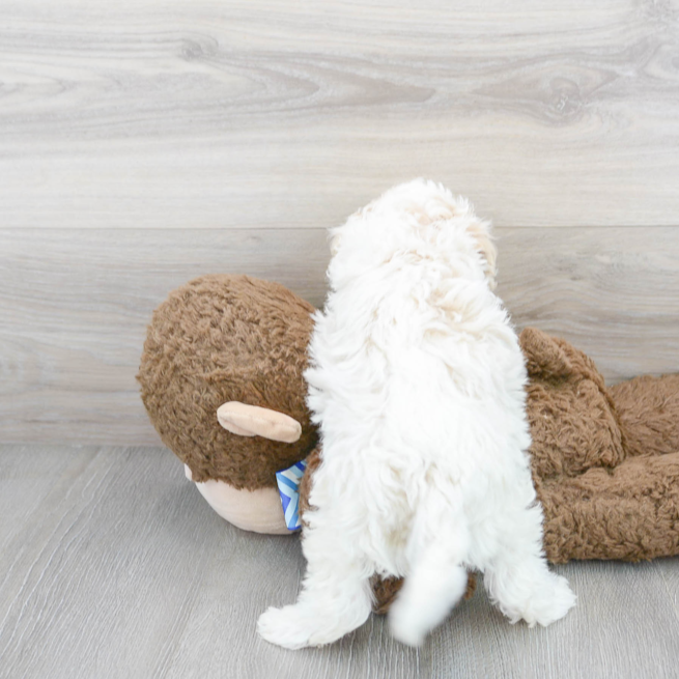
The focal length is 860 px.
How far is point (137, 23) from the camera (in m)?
0.636
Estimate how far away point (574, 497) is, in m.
0.601
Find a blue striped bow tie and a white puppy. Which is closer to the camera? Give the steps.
Blue striped bow tie: pixel (290, 493), depth ≈ 60.0 cm
White puppy: pixel (416, 432), depth ≈ 49.6 cm
Compare the depths: 49.6 < 60.0
Answer: white puppy
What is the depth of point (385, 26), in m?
0.627
